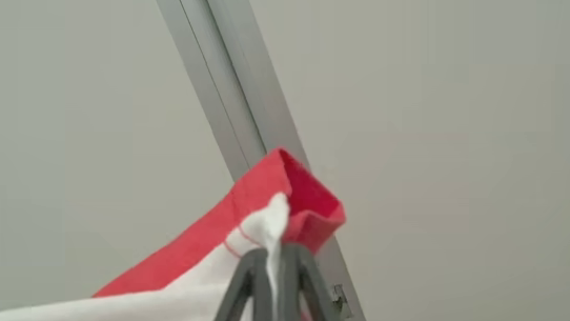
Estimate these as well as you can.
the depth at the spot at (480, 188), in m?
approximately 0.425 m

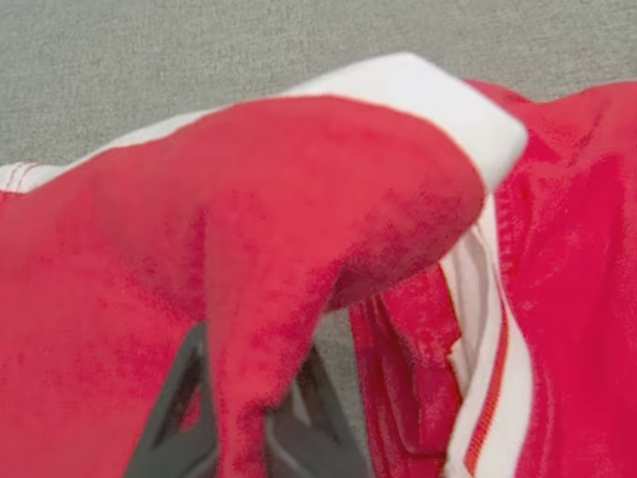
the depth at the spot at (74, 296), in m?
approximately 0.132 m

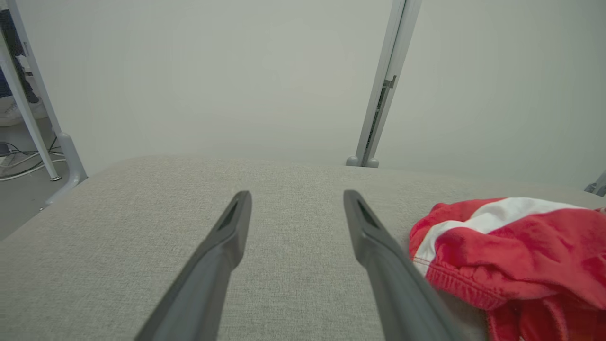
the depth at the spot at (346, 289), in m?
approximately 0.212 m

